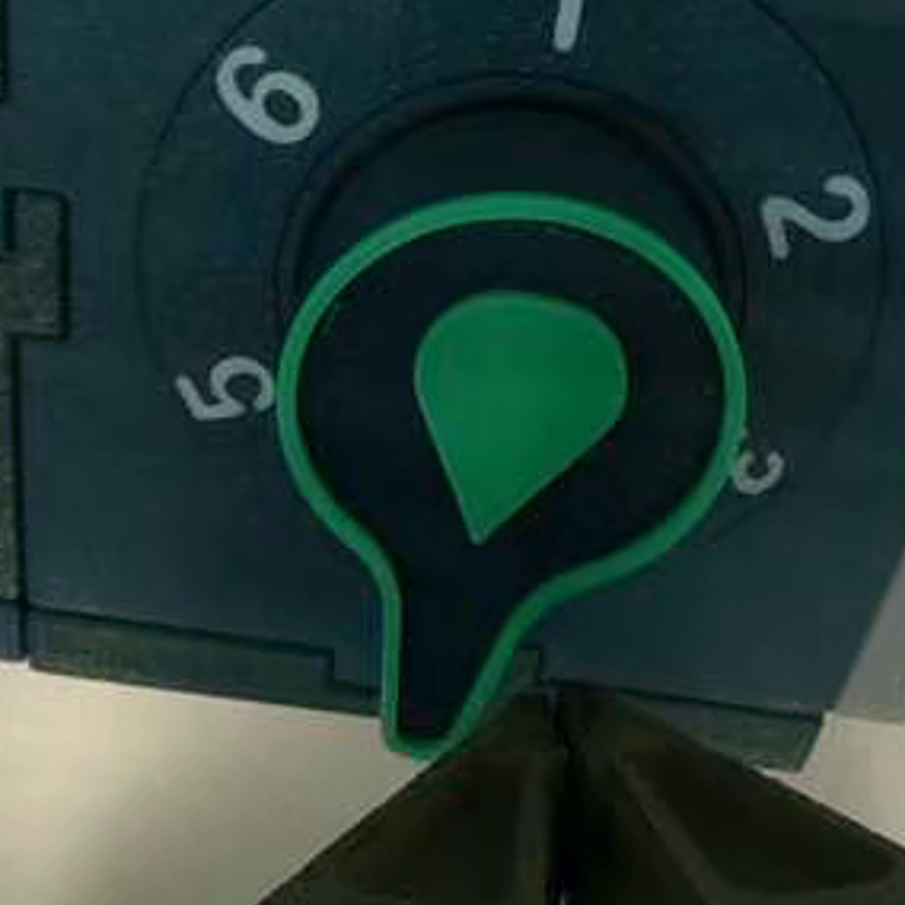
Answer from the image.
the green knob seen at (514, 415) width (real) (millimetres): 40
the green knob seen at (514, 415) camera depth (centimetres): 11.8
